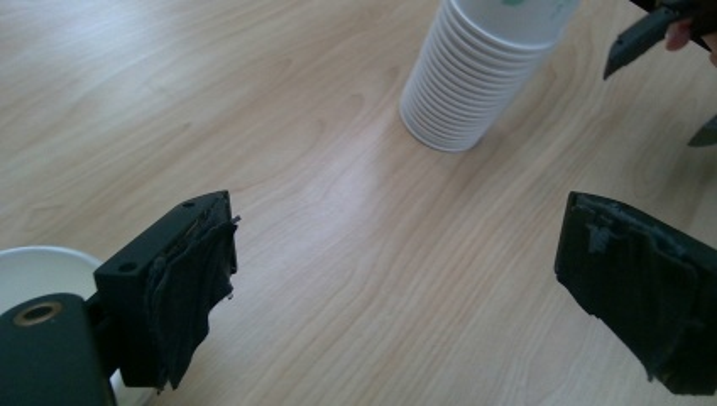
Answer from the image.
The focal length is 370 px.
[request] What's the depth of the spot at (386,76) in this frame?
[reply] Estimated at 31.2 cm.
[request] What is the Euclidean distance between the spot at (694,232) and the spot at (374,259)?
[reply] It comes to 27.0 cm.
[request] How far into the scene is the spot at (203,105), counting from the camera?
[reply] The spot at (203,105) sits about 26.6 cm away.
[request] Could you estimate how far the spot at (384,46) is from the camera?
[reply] Maybe 32.8 cm.
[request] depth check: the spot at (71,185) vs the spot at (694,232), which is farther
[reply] The farther one is the spot at (694,232).
